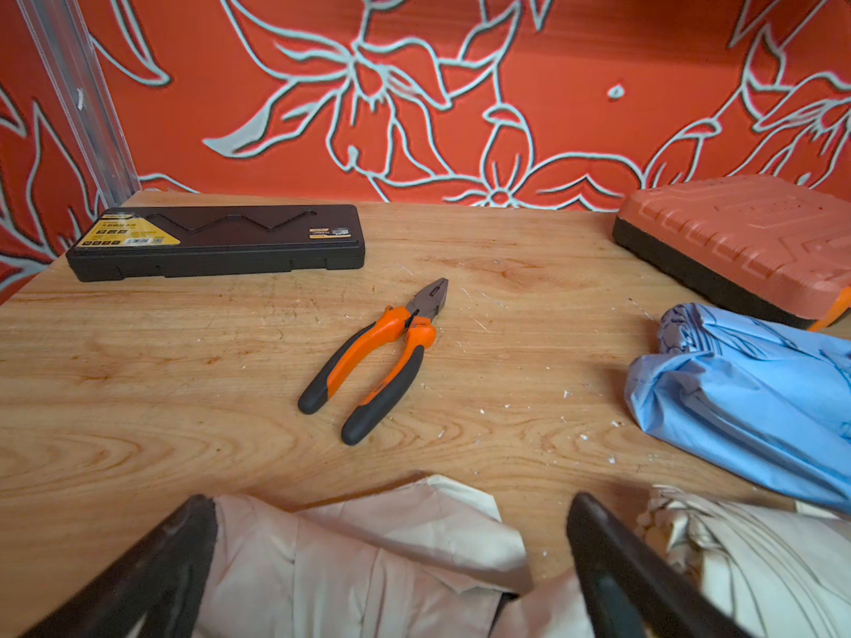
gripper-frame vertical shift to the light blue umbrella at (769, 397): 32 mm down
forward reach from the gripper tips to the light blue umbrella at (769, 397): 81 mm
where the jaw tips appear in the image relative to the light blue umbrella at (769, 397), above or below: Below
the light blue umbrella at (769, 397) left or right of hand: Right
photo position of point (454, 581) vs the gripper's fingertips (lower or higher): Lower
